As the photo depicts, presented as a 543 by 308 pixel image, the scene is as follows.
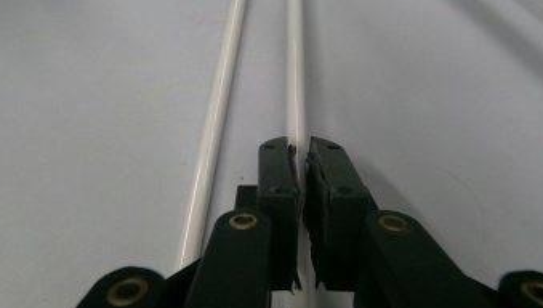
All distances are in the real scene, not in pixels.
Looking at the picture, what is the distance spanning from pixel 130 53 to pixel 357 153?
9.9 centimetres

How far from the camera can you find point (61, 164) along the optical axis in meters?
0.132

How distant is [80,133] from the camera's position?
0.440ft

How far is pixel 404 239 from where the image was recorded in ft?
0.207

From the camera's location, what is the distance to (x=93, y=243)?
0.123 m

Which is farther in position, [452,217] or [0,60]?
[0,60]

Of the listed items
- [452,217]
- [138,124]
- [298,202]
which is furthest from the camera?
[138,124]

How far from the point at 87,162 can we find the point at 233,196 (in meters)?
0.059

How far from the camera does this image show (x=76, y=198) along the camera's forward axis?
12.8cm

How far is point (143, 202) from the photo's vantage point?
0.409 ft

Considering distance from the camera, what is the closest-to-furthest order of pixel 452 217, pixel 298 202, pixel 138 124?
pixel 298 202, pixel 452 217, pixel 138 124

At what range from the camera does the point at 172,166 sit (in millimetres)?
127

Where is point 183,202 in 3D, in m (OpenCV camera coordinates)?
(-0.031, 0.017, 0.123)

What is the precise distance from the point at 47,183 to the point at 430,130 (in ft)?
0.463

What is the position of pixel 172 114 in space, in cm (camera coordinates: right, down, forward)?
(-3.8, -1.5, 13.1)

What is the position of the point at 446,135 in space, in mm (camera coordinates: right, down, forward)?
(58, -6, 118)

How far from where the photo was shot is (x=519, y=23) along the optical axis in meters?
0.123

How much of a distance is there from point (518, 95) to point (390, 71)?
4.2 centimetres

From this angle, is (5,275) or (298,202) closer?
(298,202)

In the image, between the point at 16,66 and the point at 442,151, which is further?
the point at 16,66

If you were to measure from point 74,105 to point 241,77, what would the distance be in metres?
0.069

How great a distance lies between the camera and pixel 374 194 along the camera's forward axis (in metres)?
0.116

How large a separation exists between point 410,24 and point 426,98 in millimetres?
30
